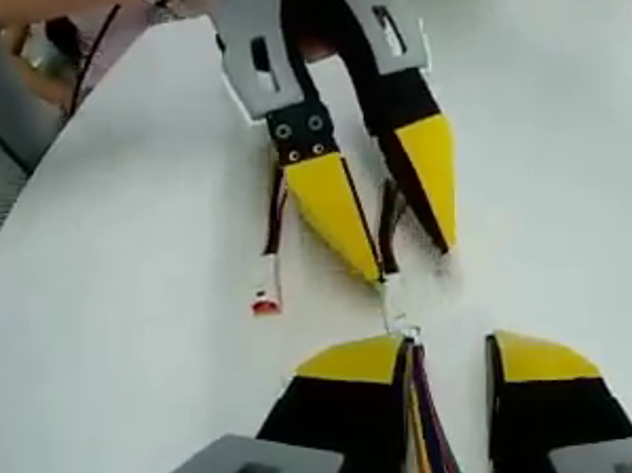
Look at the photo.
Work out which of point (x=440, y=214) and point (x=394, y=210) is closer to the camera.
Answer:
point (x=440, y=214)
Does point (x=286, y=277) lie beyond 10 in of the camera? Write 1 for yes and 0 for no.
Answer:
0
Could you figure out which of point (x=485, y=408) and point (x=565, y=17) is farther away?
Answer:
point (x=565, y=17)
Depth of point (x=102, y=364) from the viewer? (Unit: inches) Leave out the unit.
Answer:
6.5
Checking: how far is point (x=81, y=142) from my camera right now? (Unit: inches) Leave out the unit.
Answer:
11.9
